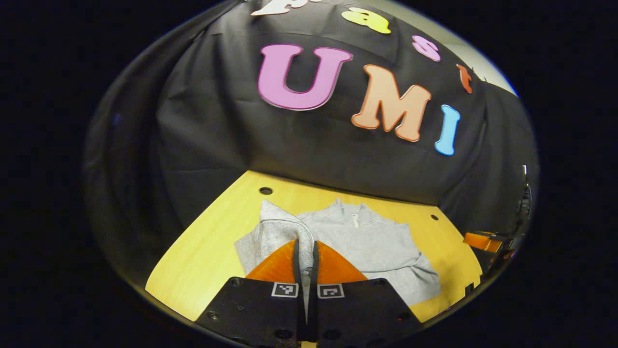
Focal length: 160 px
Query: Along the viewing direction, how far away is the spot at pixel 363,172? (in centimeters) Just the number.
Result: 59.4
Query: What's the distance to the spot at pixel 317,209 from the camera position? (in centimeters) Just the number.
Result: 51.5
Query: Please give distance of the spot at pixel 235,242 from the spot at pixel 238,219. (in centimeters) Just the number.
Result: 9.4
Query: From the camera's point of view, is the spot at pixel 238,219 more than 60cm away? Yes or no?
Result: no
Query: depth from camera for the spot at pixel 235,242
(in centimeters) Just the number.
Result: 30.8
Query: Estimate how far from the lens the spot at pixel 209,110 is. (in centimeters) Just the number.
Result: 46.0
